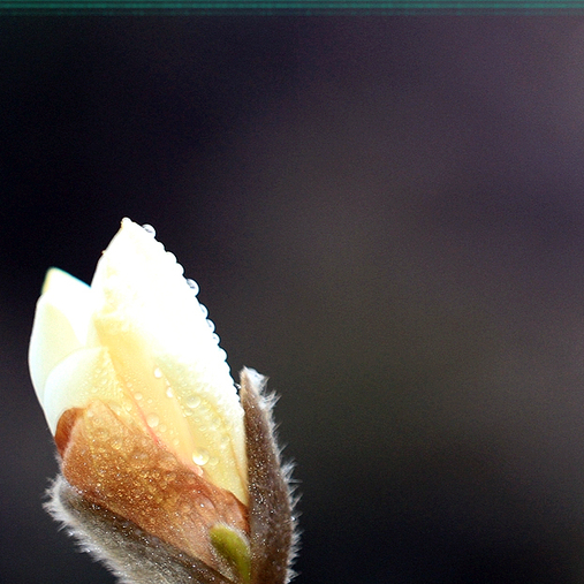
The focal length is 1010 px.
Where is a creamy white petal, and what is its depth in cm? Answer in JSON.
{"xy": [169, 355], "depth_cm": 12.4}
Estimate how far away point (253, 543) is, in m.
0.128
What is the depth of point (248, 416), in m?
0.128
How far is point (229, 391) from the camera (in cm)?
13.0
